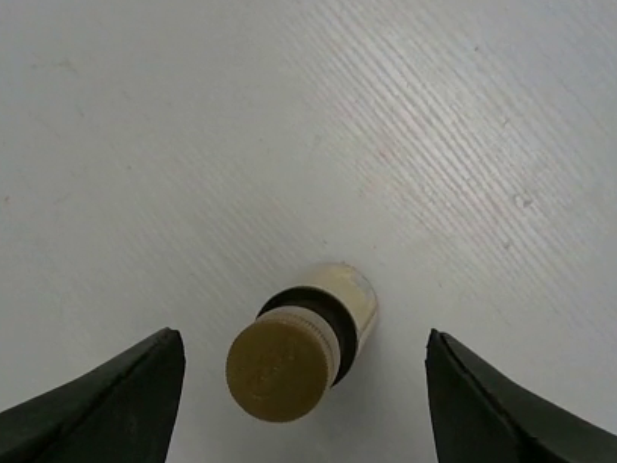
1. is the point at (573, 214) closer than 20 cm to the camera
Write 1 for yes and 0 for no.
0
2. From the viewpoint of this shot, is the point at (471, 220) under 23 cm away? Write 1 for yes and 0 for no.
0
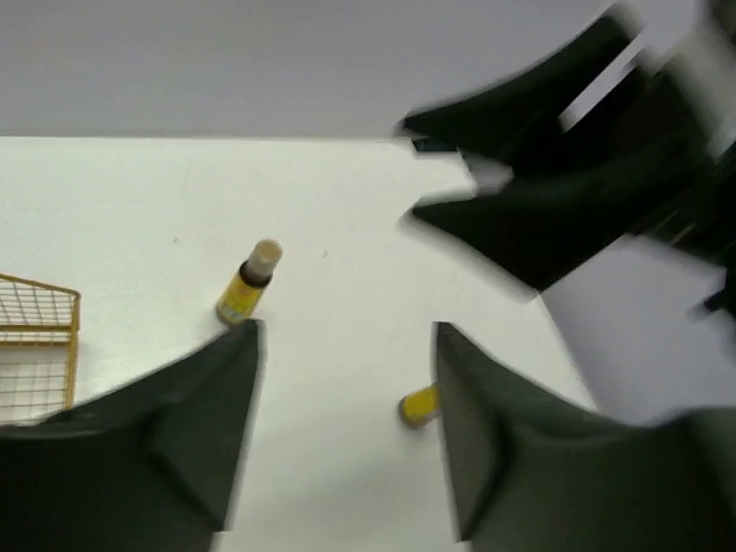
3. is the point at (109, 84) closer than 80 cm to the camera
Write 1 for yes and 0 for no.
1
4. From the viewpoint of this shot, is the point at (86, 373) under 80 cm away? Write 1 for yes and 0 for no.
1
